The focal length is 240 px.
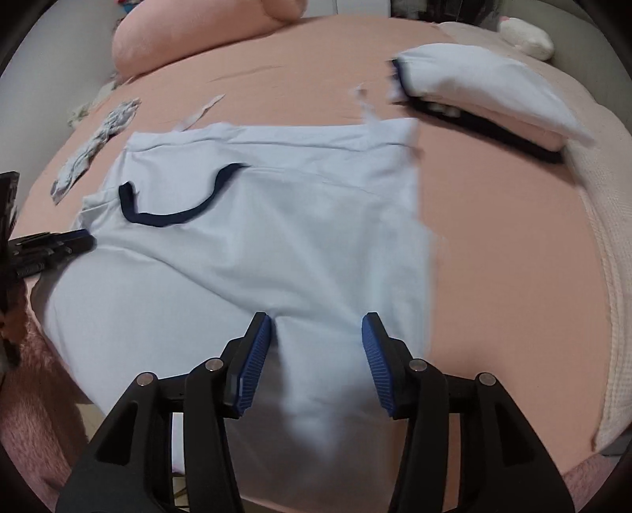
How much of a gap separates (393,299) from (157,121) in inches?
18.12

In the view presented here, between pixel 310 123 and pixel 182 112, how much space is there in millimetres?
249

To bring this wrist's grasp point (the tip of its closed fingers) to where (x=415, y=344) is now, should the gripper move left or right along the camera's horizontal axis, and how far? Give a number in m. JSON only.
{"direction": "right", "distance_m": 0.056}

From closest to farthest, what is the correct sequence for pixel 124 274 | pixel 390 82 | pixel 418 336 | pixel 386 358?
pixel 386 358 < pixel 418 336 < pixel 124 274 < pixel 390 82

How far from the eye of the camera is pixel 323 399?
0.115 meters

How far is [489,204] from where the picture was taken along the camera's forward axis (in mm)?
167

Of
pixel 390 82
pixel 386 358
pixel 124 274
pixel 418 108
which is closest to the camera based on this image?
pixel 386 358

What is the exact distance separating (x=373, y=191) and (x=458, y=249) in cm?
7.7

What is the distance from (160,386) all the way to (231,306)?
0.257 ft

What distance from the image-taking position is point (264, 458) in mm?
104

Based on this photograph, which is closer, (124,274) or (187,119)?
(124,274)

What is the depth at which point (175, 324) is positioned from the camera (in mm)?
141

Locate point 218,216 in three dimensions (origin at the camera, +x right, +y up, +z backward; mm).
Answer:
(-74, 32, -173)

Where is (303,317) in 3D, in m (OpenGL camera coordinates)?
(-0.007, -0.033, -0.136)

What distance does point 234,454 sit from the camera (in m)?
0.105

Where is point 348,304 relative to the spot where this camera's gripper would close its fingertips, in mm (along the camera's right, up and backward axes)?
(18, 11, -6)

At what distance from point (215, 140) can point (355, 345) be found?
0.810ft

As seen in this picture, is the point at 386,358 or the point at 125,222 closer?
the point at 386,358

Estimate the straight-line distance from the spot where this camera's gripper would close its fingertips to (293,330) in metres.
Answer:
0.015

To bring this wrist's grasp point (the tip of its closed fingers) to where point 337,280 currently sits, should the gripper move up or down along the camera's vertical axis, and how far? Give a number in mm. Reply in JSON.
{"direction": "up", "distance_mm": 24}

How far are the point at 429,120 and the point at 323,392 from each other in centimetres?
28.2

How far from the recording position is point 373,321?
11.4 cm

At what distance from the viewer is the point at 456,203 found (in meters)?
0.171

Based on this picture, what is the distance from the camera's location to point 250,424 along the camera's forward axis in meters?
0.113

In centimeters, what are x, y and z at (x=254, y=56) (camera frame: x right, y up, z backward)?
(-14.3, 47.4, -40.8)

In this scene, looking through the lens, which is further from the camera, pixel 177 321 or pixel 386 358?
pixel 177 321

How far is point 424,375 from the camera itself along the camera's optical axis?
0.071 m
